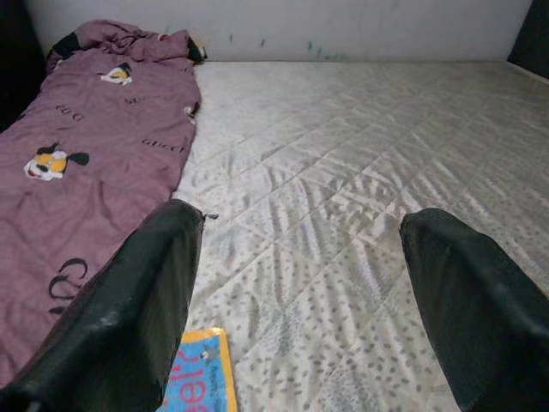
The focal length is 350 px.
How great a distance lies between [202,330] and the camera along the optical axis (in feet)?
1.399

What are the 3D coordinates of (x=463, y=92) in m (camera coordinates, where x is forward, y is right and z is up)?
(1.166, 0.633, 0.367)

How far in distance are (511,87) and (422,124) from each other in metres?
0.545

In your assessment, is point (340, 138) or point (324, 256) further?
point (340, 138)

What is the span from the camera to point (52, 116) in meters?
0.841

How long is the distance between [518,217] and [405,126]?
1.254 feet

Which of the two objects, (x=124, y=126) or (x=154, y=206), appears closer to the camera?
(x=154, y=206)

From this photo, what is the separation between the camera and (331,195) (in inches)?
26.49

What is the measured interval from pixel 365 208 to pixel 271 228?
0.185 metres

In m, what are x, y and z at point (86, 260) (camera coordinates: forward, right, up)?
(0.481, -0.262, -0.082)

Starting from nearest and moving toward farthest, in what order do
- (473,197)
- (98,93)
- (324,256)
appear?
(324,256) → (473,197) → (98,93)

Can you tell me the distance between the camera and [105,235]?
51.5cm

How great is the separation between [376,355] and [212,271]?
0.817 feet

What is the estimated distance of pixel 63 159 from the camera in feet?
2.326

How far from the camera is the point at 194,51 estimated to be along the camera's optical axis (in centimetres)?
122.9

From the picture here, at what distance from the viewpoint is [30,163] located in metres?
0.693

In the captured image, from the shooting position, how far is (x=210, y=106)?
990 millimetres
